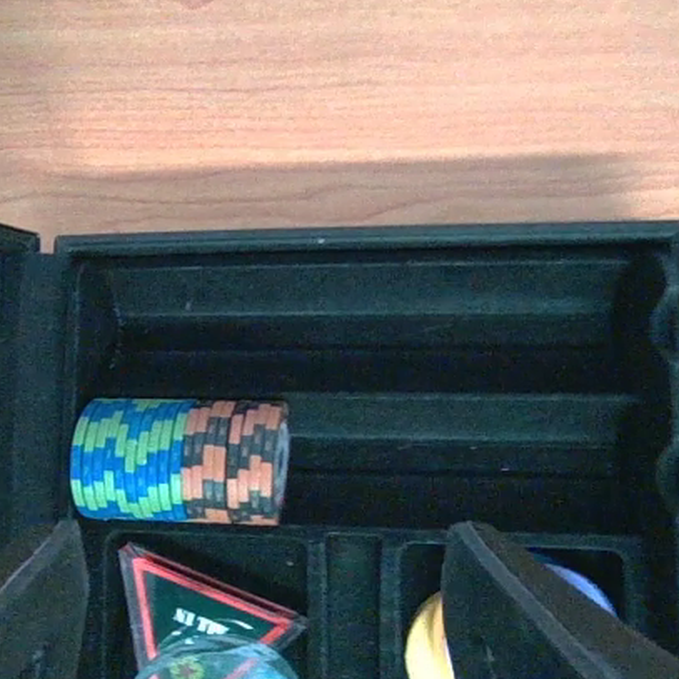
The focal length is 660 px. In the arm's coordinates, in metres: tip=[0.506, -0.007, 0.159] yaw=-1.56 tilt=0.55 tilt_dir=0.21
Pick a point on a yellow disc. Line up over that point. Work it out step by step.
Yellow disc: pixel (432, 658)
Where the gripper would land: (313, 466)
Error right in the image: about 0.038 m
Error up in the image: about -0.060 m
Image right, in the arm's axes = (cos(yaw), sin(yaw)) = (cos(-1.56), sin(-1.56)) = (0.011, -1.000)
Image up, in the arm's axes = (-sin(yaw), cos(yaw)) = (1.000, 0.011)
Move = error right * image right + error up * image up = 0.038 * (0.011, -1.000) + (-0.060) * (1.000, 0.011) = (-0.060, -0.039) m
New position = tip + move = (0.506, -0.007) + (-0.060, -0.039) = (0.446, -0.046) m
Distance to move = sqrt((-0.060)^2 + (-0.039)^2) = 0.072 m
Lined up before moving (within 0.02 m)? 0.072 >= 0.02, so no
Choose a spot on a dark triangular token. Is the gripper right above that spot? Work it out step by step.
Dark triangular token: pixel (192, 626)
Where the gripper would land: (313, 466)
Error right in the image: about -0.043 m
Error up in the image: about -0.055 m
Image right, in the arm's axes = (cos(yaw), sin(yaw)) = (cos(-1.56), sin(-1.56)) = (0.011, -1.000)
Image up, in the arm's axes = (-sin(yaw), cos(yaw)) = (1.000, 0.011)
Move = error right * image right + error up * image up = -0.043 * (0.011, -1.000) + (-0.055) * (1.000, 0.011) = (-0.055, 0.042) m
New position = tip + move = (0.506, -0.007) + (-0.055, 0.042) = (0.451, 0.035) m
Distance to move = sqrt((-0.055)^2 + 0.042^2) = 0.069 m
Lined up (within 0.02 m)? 0.069 >= 0.02, so no
